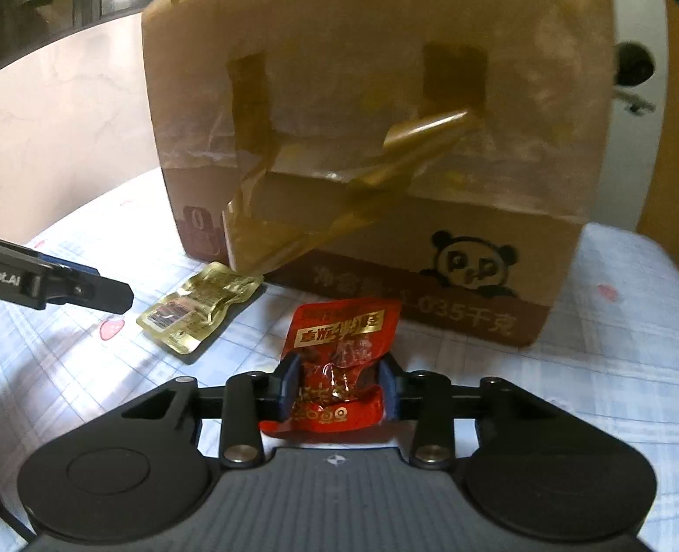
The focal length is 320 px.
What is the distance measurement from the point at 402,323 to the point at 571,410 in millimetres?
120

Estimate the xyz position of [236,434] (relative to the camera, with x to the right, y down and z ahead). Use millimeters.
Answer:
(-22, 34, 63)

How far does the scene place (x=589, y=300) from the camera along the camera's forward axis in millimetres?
211

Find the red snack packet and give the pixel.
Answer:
(339, 340)

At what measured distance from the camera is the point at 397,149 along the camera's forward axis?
11.3 cm

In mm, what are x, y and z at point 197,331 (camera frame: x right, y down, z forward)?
(-91, 35, 193)

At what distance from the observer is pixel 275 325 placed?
20.7 centimetres

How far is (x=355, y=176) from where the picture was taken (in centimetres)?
15.9

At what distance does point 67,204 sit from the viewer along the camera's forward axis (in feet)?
2.717

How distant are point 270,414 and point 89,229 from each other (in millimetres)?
435

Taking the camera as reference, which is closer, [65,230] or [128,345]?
[128,345]

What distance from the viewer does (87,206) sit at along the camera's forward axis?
44.4 cm

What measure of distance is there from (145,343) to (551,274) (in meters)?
0.251

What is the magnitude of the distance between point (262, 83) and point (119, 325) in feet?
0.644

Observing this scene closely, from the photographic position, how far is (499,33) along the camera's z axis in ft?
0.312

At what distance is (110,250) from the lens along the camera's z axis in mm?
298

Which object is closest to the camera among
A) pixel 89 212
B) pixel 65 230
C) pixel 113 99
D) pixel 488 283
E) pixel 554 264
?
pixel 554 264

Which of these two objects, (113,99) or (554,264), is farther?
(113,99)
